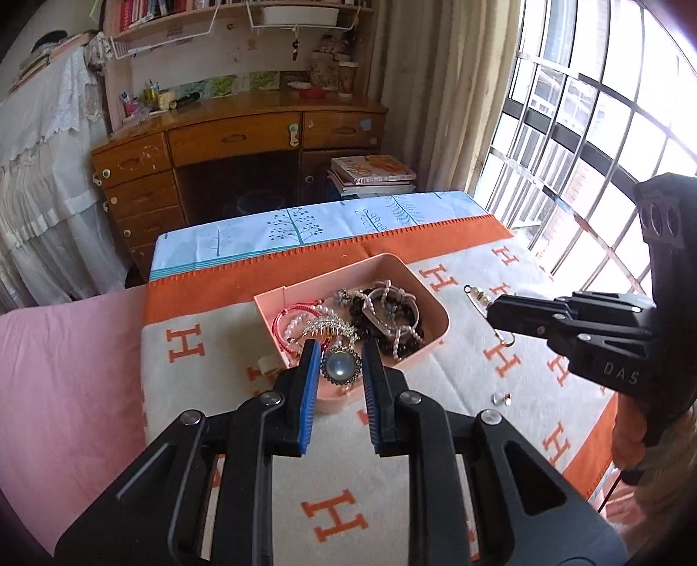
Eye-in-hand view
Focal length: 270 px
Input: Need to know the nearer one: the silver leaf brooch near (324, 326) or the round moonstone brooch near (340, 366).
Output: the round moonstone brooch
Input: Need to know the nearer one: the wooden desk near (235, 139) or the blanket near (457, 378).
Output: the blanket
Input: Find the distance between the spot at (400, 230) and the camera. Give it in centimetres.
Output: 43.6 cm
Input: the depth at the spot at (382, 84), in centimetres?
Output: 92.2 cm
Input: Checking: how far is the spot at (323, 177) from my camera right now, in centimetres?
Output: 105.0 cm
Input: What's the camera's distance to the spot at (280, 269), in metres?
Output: 0.354 m
